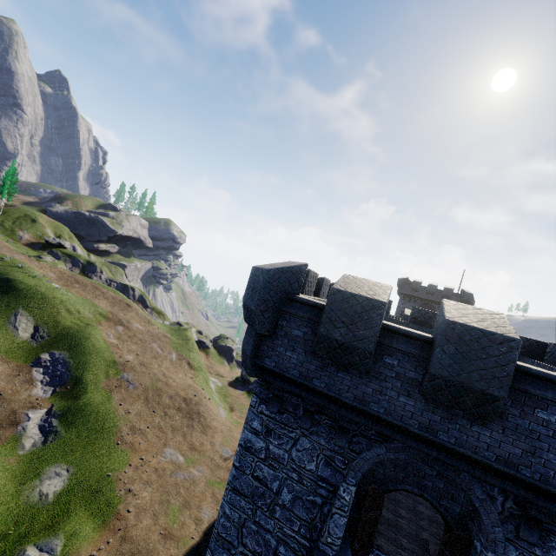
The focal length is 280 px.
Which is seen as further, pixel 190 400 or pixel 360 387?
pixel 190 400

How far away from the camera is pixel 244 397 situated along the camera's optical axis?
42156mm

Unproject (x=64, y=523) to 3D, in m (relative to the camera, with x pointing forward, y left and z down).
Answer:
(16.56, 12.71, 14.62)

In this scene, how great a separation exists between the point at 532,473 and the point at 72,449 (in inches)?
1085

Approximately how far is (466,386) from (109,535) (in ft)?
70.8

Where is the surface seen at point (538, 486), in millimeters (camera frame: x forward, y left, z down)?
(5465, -5115, 4090)

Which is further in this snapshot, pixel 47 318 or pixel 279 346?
pixel 47 318

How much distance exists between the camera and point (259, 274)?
802 cm

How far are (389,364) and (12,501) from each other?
24.9 metres

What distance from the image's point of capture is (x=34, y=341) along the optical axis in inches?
1159

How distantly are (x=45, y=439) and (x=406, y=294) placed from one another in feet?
171

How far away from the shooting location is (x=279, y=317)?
7922mm

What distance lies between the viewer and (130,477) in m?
20.3

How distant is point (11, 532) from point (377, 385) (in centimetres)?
2325

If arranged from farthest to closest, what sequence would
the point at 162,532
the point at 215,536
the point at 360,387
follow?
the point at 162,532
the point at 215,536
the point at 360,387

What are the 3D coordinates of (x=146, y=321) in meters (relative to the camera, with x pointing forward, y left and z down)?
(42.94, 20.33, 6.64)

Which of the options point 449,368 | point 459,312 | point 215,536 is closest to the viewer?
point 449,368

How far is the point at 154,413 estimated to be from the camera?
26969 mm

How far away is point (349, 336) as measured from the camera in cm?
666

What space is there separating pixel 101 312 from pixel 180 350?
12039mm

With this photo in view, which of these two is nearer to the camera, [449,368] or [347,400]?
[449,368]

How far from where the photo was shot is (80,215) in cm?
6775

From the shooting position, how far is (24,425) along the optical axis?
22.1 meters
